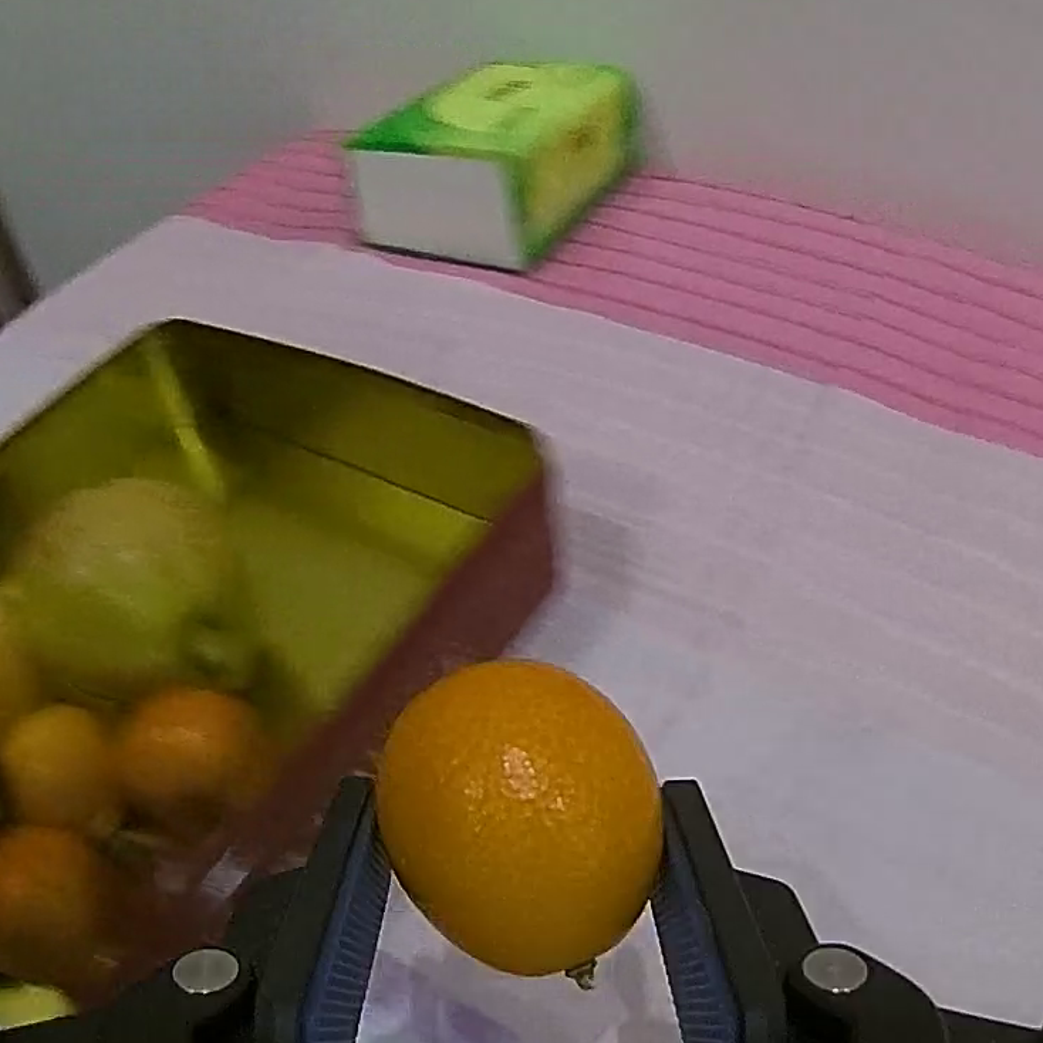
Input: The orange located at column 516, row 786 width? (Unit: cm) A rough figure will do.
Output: 3 cm.
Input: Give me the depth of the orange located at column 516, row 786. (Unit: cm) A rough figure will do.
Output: 10 cm.
